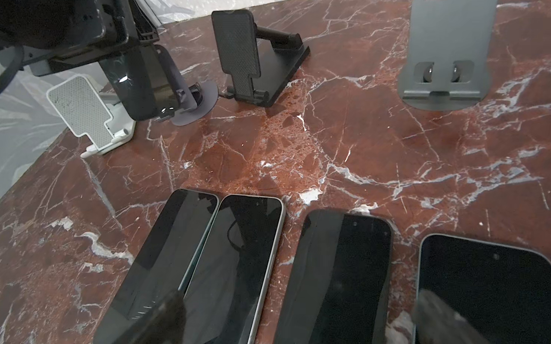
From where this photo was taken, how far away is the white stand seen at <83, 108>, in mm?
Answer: Roughly 380 mm from the viewpoint.
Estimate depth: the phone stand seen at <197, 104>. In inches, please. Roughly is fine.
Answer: 15 in.
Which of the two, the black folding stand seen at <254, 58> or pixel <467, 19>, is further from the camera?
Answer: The black folding stand seen at <254, 58> is further away.
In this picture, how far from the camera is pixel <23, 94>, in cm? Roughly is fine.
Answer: I'd estimate 54 cm.
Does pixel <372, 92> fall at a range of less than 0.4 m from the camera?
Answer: Yes.
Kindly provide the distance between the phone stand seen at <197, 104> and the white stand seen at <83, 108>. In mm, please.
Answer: Around 157 mm.
